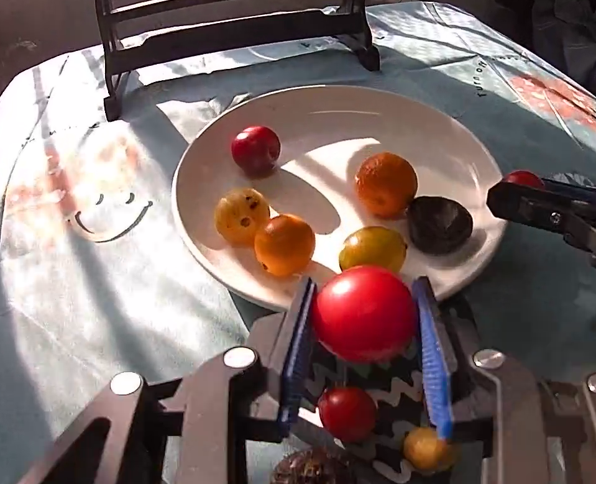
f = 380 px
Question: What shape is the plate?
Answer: Round

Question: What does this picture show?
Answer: A gripper holds a round red fruit near a plate of small colorful fruits on a sunlit, cloth-covered table.

Question: depth from camera for the bright red fruit located at <365, 314>
No need to be exact. Tell me briefly.
Answer: Around 10 cm.

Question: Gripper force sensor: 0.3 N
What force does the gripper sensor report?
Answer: 0.3 N

Question: From the camera, how far is the spotted yellow fruit located at <241, 215>? No need to be exact. Answer in a sentence.
Answer: I'd estimate 25 cm.

Question: Does the camera see the dark patterned mat located at <394, 391> from a shorter distance than the white plate located at <462, 143>?
Answer: Yes.

